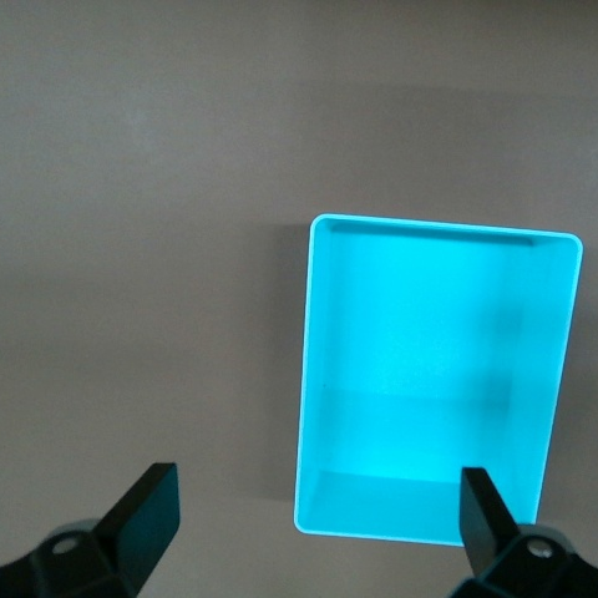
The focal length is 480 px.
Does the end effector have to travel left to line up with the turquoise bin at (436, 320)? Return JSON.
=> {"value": false}
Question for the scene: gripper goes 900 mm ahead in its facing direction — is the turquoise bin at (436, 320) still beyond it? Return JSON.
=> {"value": false}
